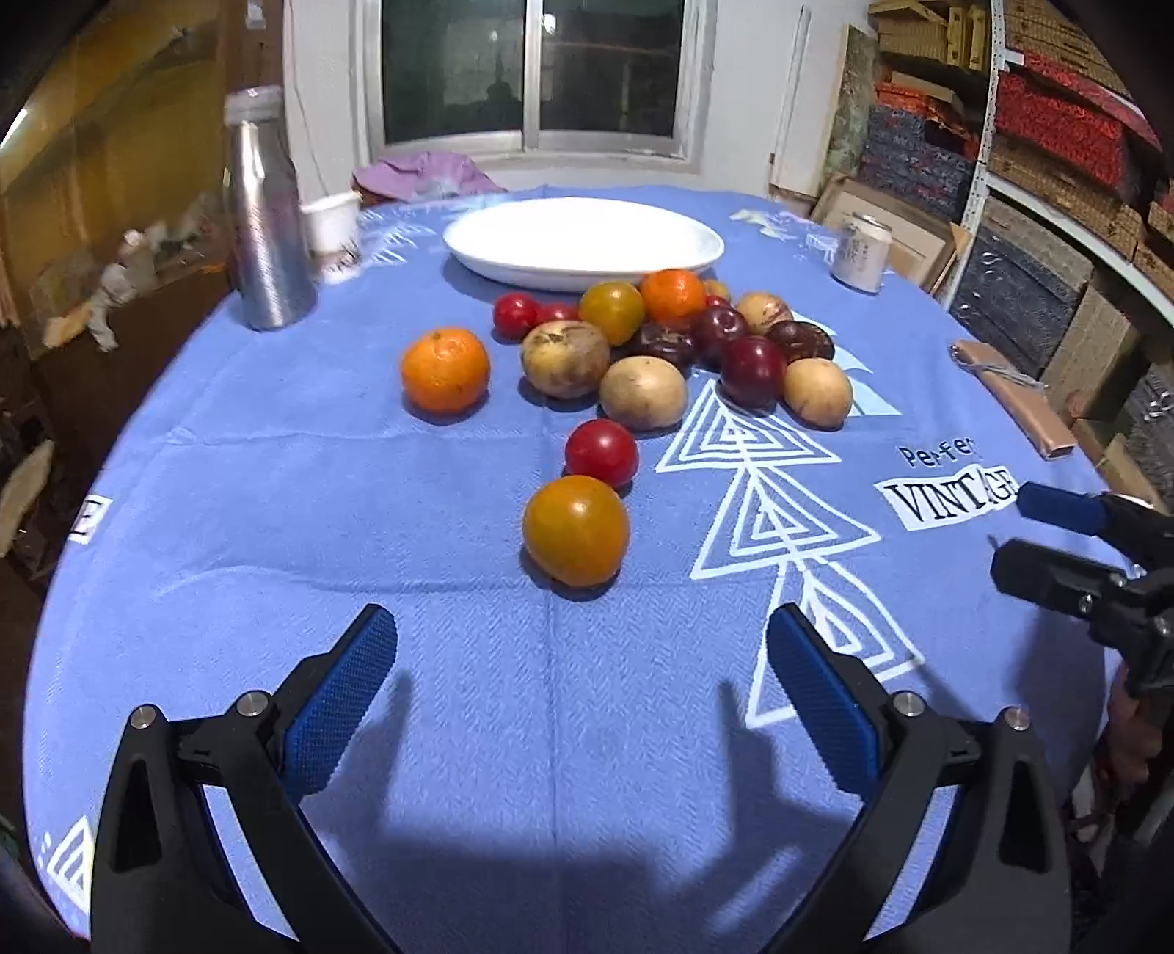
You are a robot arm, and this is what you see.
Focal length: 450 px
> distance the orange seen at (446, 365) and the plate seen at (532, 243)
~11 inches.
> Estimate the round tan fruit seen at (564, 356)'s real width, not how big it looks in the image.
~2 inches.
